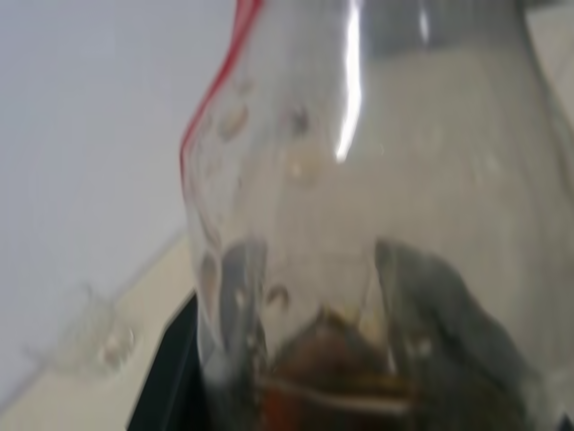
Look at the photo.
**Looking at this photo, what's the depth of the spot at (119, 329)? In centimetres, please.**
38

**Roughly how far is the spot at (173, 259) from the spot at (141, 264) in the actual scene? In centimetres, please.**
5

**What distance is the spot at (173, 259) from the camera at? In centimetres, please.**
50

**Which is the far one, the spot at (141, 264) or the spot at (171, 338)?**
spot at (141, 264)

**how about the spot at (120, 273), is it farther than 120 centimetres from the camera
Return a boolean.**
false

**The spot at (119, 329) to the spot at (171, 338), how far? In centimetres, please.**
36

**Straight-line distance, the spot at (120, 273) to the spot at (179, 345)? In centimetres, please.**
48

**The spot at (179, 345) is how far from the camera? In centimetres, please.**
7

